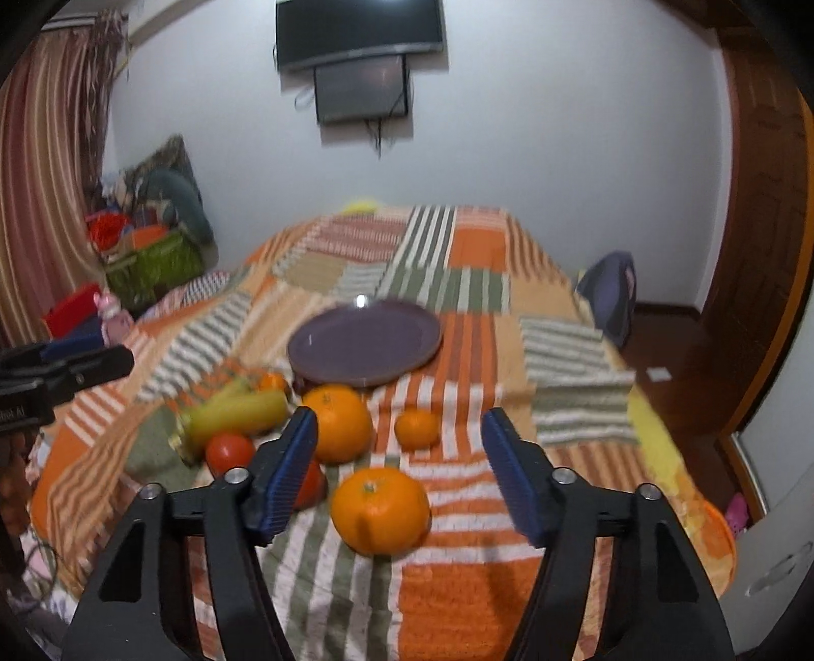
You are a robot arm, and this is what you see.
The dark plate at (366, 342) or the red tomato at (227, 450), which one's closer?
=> The red tomato.
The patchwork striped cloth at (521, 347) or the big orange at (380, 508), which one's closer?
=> The big orange.
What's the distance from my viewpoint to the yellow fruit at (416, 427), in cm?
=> About 24.7 cm from the camera.
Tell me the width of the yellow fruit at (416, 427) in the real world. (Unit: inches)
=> Roughly 1.5 in.
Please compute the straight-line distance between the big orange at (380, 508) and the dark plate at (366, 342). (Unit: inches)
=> Just about 9.6 in.
